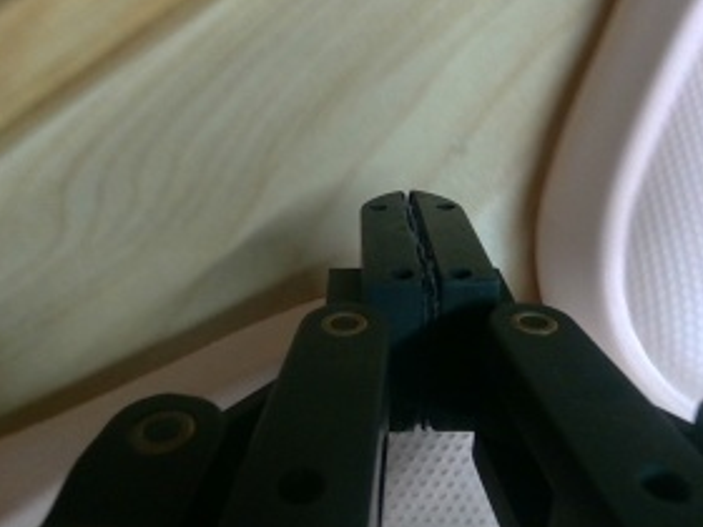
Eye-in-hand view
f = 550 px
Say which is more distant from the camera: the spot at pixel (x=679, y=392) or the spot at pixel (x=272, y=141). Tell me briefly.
The spot at pixel (x=272, y=141) is the farther one.

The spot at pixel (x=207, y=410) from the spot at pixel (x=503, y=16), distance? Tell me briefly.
About 4.9 inches.

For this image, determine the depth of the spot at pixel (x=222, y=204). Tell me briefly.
That's 5.1 inches.

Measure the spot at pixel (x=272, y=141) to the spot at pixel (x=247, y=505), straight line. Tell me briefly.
Approximately 3.8 inches.

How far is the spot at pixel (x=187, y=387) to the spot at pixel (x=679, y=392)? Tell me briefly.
It's about 3.8 inches.

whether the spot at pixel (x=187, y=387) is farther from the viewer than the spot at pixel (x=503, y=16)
no

